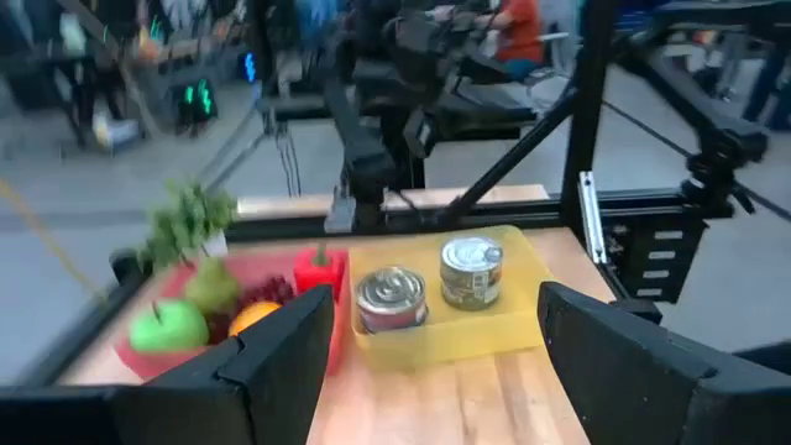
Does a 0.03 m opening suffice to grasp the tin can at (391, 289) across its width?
nope

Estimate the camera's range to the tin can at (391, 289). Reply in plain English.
Relative to the camera, the tin can at (391, 289) sits at a depth of 46.6 cm.

